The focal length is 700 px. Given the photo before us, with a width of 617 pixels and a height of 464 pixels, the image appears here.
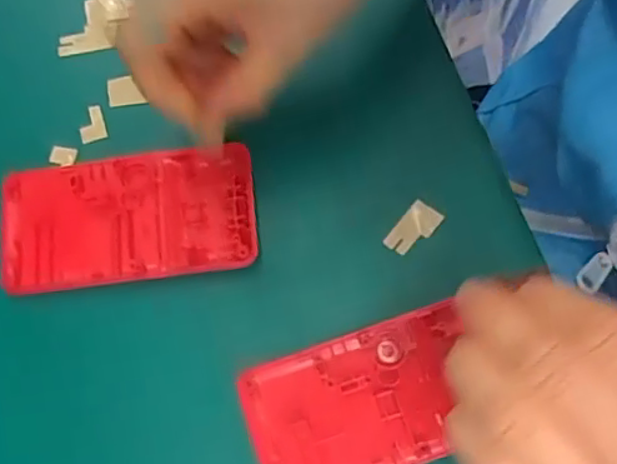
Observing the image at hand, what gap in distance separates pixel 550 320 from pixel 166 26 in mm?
176

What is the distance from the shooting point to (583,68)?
31.7cm

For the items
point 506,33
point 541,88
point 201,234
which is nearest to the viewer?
point 201,234

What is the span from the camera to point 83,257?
1.088 ft

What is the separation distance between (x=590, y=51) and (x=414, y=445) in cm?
19.1

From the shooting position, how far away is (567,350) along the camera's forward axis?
182 millimetres

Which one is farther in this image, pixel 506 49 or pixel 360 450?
pixel 506 49

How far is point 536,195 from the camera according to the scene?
0.419 m

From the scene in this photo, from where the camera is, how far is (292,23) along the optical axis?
28.6cm

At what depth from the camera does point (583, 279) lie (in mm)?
309

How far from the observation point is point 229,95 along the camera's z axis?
29.7cm

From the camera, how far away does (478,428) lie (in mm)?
185

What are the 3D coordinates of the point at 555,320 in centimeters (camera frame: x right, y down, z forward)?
(6.8, 2.4, 19.2)

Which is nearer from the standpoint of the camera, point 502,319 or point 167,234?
point 502,319

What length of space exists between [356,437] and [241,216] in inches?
4.42

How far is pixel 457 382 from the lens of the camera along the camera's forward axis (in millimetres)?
197

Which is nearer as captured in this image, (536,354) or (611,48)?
(536,354)

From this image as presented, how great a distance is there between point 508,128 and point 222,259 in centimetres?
22.1

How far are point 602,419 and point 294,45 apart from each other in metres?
0.188

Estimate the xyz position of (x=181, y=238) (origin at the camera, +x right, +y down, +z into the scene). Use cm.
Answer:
(-6.1, 0.3, 33.7)

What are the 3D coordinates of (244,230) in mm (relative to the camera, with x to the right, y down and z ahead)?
(-30, 0, 325)

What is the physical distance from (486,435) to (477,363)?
0.020 metres

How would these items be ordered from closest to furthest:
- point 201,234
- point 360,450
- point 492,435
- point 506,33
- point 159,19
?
point 492,435 → point 159,19 → point 360,450 → point 201,234 → point 506,33
